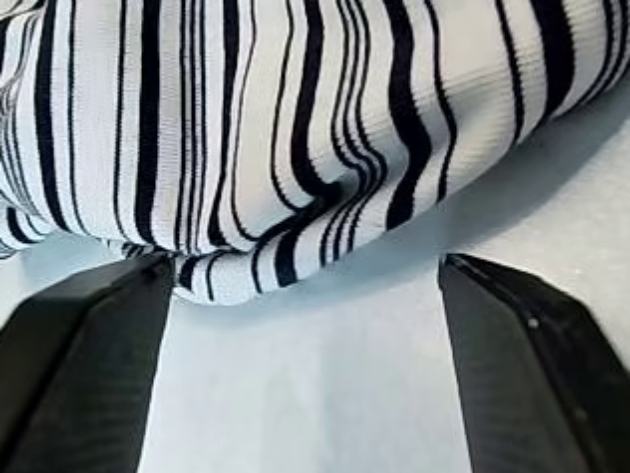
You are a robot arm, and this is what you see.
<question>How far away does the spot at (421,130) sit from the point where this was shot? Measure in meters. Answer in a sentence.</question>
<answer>Along the camera's viewing axis, the spot at (421,130) is 0.105 m out.</answer>
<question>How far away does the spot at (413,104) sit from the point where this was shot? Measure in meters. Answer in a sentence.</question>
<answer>Along the camera's viewing axis, the spot at (413,104) is 0.103 m out.</answer>
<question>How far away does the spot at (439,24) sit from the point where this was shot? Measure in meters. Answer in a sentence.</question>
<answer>Along the camera's viewing axis, the spot at (439,24) is 0.103 m out.</answer>
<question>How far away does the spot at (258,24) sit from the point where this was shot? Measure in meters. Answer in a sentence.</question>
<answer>Along the camera's viewing axis, the spot at (258,24) is 0.128 m out.</answer>
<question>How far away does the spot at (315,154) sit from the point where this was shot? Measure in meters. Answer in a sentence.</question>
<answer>Along the camera's viewing axis, the spot at (315,154) is 0.113 m out.</answer>
